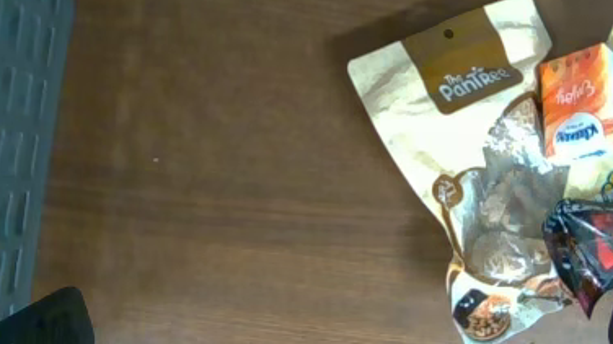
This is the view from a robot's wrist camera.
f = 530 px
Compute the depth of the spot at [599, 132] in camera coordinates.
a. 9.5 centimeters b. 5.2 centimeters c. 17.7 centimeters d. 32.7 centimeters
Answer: d
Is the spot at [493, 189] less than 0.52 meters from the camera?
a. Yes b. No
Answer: a
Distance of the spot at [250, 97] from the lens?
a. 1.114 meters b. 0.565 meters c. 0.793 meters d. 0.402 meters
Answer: d
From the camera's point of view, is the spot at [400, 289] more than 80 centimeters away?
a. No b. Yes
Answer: a
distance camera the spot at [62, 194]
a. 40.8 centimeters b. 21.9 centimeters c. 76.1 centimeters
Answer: a
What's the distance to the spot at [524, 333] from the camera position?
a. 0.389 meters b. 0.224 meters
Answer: a
